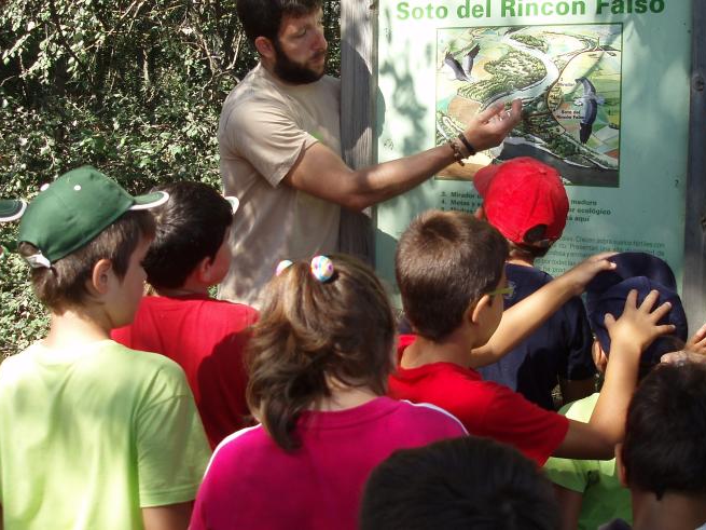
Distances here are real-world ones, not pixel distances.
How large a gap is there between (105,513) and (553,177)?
171 cm

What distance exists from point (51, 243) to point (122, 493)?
0.62 m

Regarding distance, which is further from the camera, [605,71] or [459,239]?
[605,71]

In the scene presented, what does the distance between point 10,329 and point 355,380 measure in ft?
19.1

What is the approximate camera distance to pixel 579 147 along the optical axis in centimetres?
358

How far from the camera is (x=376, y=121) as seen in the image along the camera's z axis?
4.02 metres

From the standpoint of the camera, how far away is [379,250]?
162 inches

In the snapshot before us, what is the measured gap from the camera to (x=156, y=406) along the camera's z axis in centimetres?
231

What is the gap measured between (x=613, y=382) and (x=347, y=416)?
2.64 ft

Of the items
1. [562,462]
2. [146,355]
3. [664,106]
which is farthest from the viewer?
[664,106]

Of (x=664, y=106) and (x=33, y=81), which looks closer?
(x=664, y=106)

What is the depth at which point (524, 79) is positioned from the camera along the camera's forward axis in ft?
11.9

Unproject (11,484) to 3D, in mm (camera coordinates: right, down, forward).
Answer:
(-794, 508, 2368)

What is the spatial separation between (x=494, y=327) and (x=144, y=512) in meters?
0.97

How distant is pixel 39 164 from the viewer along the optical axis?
7.73m

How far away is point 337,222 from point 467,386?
5.37 ft

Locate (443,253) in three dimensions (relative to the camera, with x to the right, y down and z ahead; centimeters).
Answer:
(23, -3, 258)

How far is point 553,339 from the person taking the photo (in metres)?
3.10

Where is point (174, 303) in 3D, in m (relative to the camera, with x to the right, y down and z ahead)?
(-0.53, 0.11, 3.01)

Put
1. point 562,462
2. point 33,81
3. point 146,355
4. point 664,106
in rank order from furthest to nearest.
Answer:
1. point 33,81
2. point 664,106
3. point 562,462
4. point 146,355

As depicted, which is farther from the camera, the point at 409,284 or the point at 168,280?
the point at 168,280

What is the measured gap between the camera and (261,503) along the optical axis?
2.08 metres

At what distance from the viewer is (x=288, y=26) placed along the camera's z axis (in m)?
3.77
